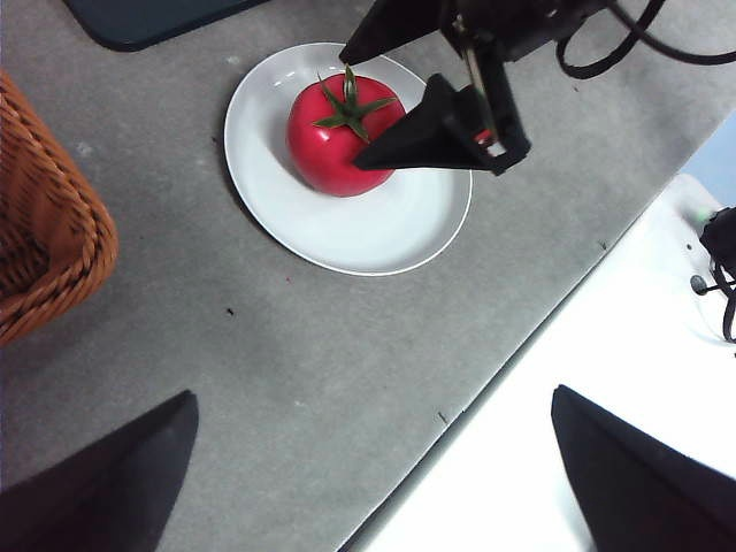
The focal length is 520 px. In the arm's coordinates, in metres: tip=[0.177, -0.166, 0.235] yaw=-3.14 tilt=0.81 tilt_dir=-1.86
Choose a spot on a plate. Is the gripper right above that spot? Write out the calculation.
Plate: pixel (345, 237)
Where the gripper would land: (273, 464)
Offset right in the picture ≈ 0.038 m
Offset up in the picture ≈ 0.153 m
Picture right, in the arm's axes = (cos(yaw), sin(yaw)) = (cos(-3.14), sin(-3.14)) = (-1.000, -0.002)
Picture up, in the arm's axes = (-sin(yaw), cos(yaw)) = (0.002, -1.000)
Move = offset right · picture right + offset up · picture up = 0.038 · (-1.000, -0.002) + 0.153 · (0.002, -1.000) = (-0.038, -0.153) m
Target = tip + move = (0.177, -0.166) + (-0.038, -0.153) = (0.139, -0.319) m
Length of the move = √((-0.038)² + (-0.153)²) = 0.158 m
Lined up (within 0.02 m)? 0.158 ≥ 0.02, so no
